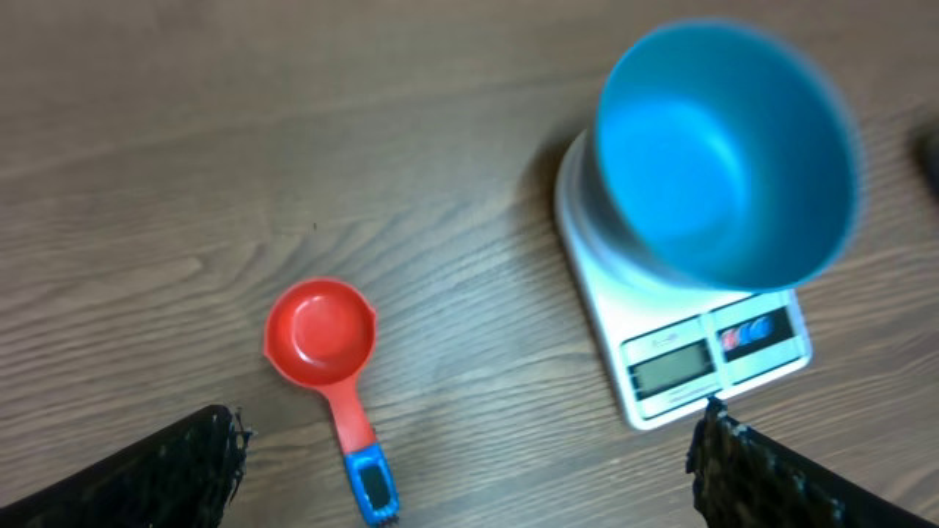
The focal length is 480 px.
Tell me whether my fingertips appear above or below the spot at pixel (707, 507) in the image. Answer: above
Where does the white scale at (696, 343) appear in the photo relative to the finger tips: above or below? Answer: above
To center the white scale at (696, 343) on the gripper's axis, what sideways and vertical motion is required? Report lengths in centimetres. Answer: 15.6 cm to the right / 12.2 cm down
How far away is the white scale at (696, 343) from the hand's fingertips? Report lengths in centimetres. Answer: 28.3 cm
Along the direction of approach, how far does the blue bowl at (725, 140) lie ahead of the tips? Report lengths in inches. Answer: 10.8 in
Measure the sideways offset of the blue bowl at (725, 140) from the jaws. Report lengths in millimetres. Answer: 182 mm to the right
